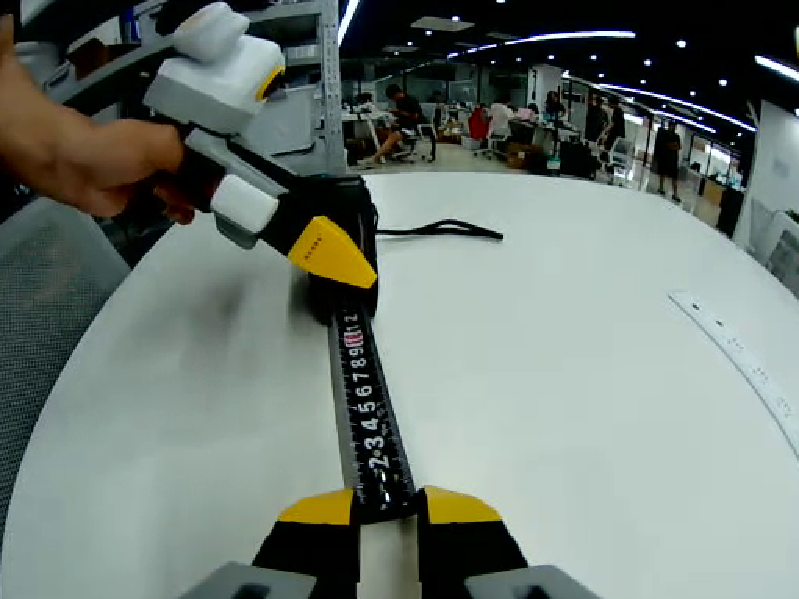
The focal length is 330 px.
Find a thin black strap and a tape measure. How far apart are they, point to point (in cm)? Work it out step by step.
Thin black strap: at (455, 227), depth ~ 33.9 cm
Tape measure: at (376, 463), depth ~ 12.3 cm
Gap across the image ~ 18.0 cm
Depth gap = 33.9 - 12.3 = 21.6 cm
Distance = sqrt(gap across the image**2 + depth gap**2) = sqrt(18.0**2 + 21.6**2) = 28.1 cm
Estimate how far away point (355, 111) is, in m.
3.799
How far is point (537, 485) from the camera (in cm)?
12.6
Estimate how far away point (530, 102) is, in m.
4.633
